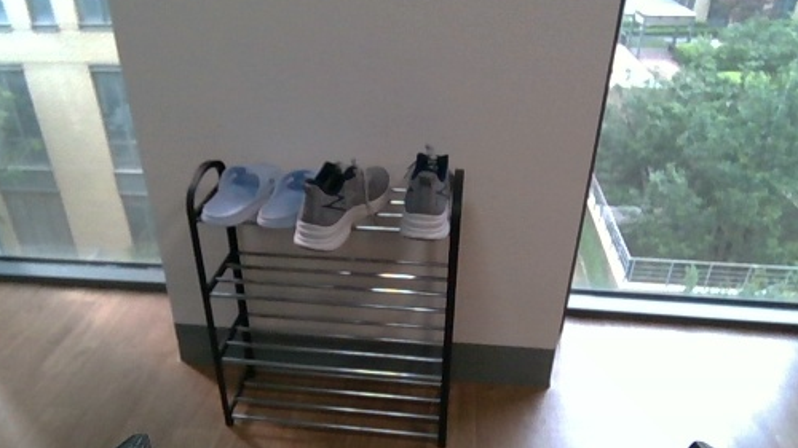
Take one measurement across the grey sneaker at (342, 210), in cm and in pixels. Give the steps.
True size ≈ 15.8 cm
Edges: (334, 247), (354, 164)
Apparent size = sqrt((354 - 334)^2 + (247 - 164)^2) = 85 px
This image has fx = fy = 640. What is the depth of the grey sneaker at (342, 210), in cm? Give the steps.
Distance = focal length * true size / apparent size = 640 * 15.8 / 85 = 119.0 cm
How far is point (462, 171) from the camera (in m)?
1.164
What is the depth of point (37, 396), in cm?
145.0
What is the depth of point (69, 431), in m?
1.353
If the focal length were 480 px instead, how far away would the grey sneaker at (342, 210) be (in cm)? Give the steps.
Distance = focal length * true size / apparent size = 480 * 15.8 / 85 = 89.2 cm
